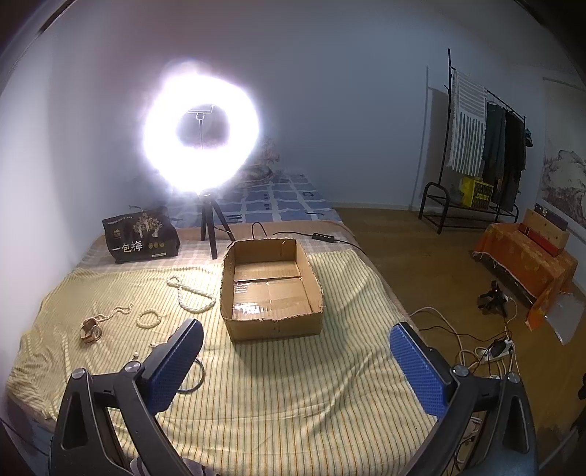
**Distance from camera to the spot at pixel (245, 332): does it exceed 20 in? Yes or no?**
No

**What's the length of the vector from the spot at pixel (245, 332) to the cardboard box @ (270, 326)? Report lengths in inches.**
1.8

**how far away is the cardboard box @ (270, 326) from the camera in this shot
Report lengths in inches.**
13.6

